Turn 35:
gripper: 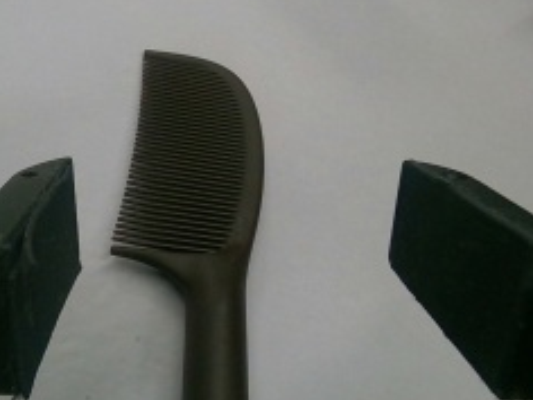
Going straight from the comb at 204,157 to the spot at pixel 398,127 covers 10.8 centimeters.
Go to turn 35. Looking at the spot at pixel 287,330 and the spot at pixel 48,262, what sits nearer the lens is the spot at pixel 48,262.
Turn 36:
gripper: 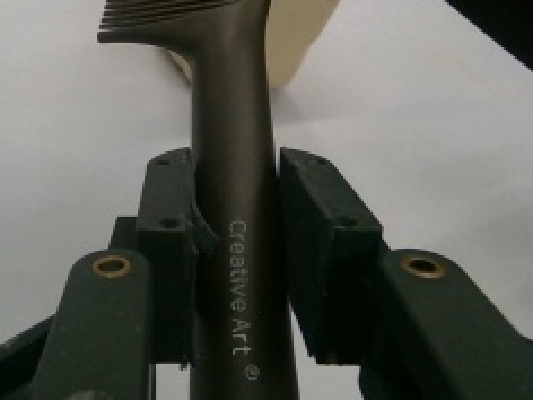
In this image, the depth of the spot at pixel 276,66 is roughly 30.0 centimeters.
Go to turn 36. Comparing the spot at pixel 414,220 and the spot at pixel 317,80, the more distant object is the spot at pixel 317,80.
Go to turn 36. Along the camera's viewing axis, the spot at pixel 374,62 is 42.4 centimeters out.
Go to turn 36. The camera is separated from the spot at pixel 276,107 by 32.4 centimeters.
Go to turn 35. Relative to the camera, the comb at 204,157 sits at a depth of 18.7 centimeters.
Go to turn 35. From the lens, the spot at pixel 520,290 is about 7.9 centimeters away.
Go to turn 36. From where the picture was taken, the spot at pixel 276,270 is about 8.9 centimeters away.
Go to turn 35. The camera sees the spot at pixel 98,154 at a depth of 17.6 centimeters.
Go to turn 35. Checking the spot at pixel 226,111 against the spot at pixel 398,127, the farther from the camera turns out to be the spot at pixel 398,127.
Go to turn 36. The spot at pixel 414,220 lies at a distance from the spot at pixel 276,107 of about 10.9 centimeters.
